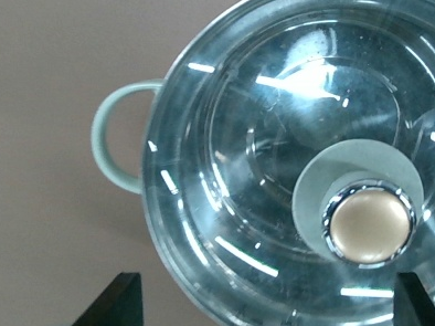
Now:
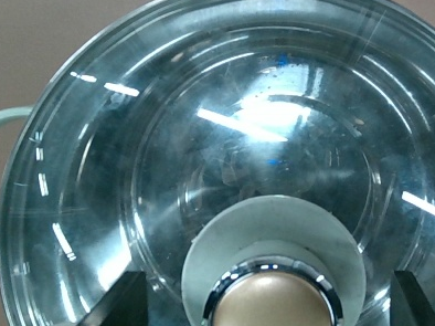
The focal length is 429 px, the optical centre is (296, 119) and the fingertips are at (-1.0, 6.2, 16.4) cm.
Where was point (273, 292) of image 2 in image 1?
[368, 204]
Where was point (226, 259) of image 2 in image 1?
[326, 186]
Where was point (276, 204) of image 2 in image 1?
[360, 145]
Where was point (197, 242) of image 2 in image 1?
[303, 176]
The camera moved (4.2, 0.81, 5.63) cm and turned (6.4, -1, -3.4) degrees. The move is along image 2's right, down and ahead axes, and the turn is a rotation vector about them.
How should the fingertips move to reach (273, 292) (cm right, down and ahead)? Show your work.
Same point in image 1: (368, 204)
Lens distortion: small
With the camera's turn undone = (368, 204) rotated by (-6.4, 1, 3.4) degrees = (371, 260)
Parallax in x = 371 − 273 = 98 px
Pixels from centre = 371 − 296 = 75 px
Depth = (focal length × move right − pixels from centre × move ahead) / parallax = (429 × 4.2 − 75 × 5.63) / 98 = (1801.8 − 422.25) / 98 = 1379.55 / 98 = 14.1 cm
Right of the camera = (x − centre x) × depth / focal length = (273 − 296) × 14.1 / 429 = -0.8 cm
Down from the camera = (y − centre y) × depth / focal length = (292 − 119) × 14.1 / 429 = 5.7 cm
Offset = (right, down, depth) − fingertips = (-0.8, 5.7, 14.1) − (-1.0, 6.2, 16.4) = (0.2, -0.5, -2.3) cm
If I closed now, would that point be between the fingertips? yes
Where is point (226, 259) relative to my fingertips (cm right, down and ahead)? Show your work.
Same point in image 1: (326, 186)
Lens distortion: small
With the camera's turn undone = (326, 186) rotated by (-6.4, 1, 3.4) degrees = (329, 238)
Parallax in x = 329 − 226 = 103 px
Pixels from centre = 329 − 296 = 33 px
Depth = (focal length × move right − pixels from centre × move ahead) / parallax = (429 × 4.2 − 33 × 5.63) / 103 = (1801.8 − 185.79) / 103 = 1616.01 / 103 = 15.7 cm
Right of the camera = (x − centre x) × depth / focal length = (226 − 296) × 15.7 / 429 = -2.6 cm
Down from the camera = (y − centre y) × depth / focal length = (259 − 119) × 15.7 / 429 = 5.1 cm
Offset = (right, down, depth) − fingertips = (-2.6, 5.1, 15.7) − (-1.0, 6.2, 16.4) = (-1.6, -1.1, -0.7) cm
If I closed now, would that point be between the fingertips? maybe
